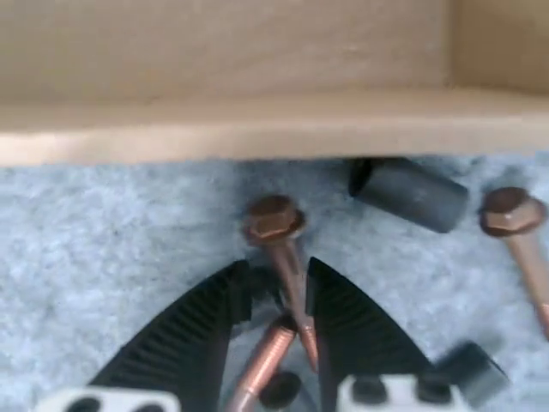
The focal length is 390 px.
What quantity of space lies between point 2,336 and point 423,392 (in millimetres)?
149

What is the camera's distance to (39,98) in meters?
0.119

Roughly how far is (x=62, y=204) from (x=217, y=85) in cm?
6.6

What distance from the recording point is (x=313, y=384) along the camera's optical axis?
16.0 centimetres

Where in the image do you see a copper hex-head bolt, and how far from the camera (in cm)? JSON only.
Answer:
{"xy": [275, 225], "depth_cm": 12.3}

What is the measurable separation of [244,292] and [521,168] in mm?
105

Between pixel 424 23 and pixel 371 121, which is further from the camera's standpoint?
pixel 424 23

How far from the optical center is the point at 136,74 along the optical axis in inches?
4.68

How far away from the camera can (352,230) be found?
0.459 feet

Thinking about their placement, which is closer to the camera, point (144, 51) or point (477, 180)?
point (144, 51)

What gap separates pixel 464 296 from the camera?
15.1cm

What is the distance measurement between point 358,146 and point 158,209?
9.0 cm

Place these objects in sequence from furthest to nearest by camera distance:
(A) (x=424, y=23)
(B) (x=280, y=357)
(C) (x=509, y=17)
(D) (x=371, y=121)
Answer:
1. (B) (x=280, y=357)
2. (A) (x=424, y=23)
3. (C) (x=509, y=17)
4. (D) (x=371, y=121)

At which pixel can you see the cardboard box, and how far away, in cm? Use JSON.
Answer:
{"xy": [257, 129], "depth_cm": 5.9}

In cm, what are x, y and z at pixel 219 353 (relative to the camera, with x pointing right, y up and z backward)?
(-1.4, -3.8, -10.1)

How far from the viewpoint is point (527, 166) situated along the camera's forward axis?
137 millimetres

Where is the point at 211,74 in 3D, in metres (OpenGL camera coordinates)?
(-0.019, 0.041, -0.120)

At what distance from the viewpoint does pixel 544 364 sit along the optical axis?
0.165 meters

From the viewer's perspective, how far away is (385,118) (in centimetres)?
6.1
